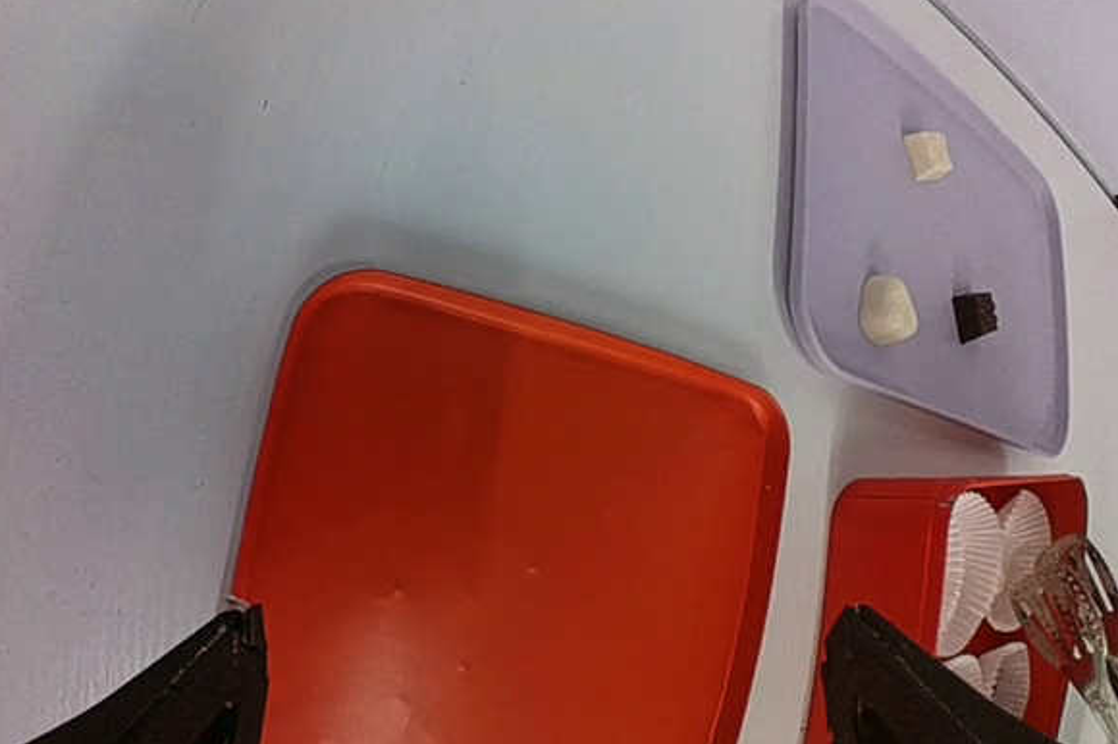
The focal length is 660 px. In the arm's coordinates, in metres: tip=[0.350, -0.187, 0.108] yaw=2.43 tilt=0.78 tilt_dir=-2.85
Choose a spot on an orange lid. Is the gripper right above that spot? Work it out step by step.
Orange lid: pixel (511, 534)
Going straight down, the gripper lands at: (386, 560)
Error right in the image ≈ 0.040 m
Error up in the image ≈ 0.008 m
Image right, in the arm's axes = (cos(yaw), sin(yaw)) = (cos(2.43), sin(2.43)) = (-0.757, 0.653)
Image up, in the arm's axes = (-sin(yaw), cos(yaw)) = (-0.653, -0.757)
Move = error right * image right + error up * image up = 0.040 * (-0.757, 0.653) + 0.008 * (-0.653, -0.757) = (-0.036, 0.020) m
New position = tip + move = (0.350, -0.187) + (-0.036, 0.020) = (0.314, -0.167) m
Length of the move = sqrt((-0.036)^2 + 0.020^2) = 0.041 m
Lined up (within 0.02 m)? 0.041 >= 0.02, so no
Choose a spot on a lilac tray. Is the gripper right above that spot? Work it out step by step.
Lilac tray: pixel (978, 230)
Going straight down, the gripper lands at: (386, 560)
Error right in the image ≈ 0.351 m
Error up in the image ≈ 0.160 m
Image right, in the arm's axes = (cos(yaw), sin(yaw)) = (cos(2.43), sin(2.43)) = (-0.757, 0.653)
Image up, in the arm's axes = (-sin(yaw), cos(yaw)) = (-0.653, -0.757)
Move = error right * image right + error up * image up = 0.351 * (-0.757, 0.653) + 0.160 * (-0.653, -0.757) = (-0.370, 0.108) m
New position = tip + move = (0.350, -0.187) + (-0.370, 0.108) = (-0.020, -0.079) m
Length of the move = sqrt((-0.370)^2 + 0.108^2) = 0.385 m
Lined up (within 0.02 m)? 0.385 >= 0.02, so no
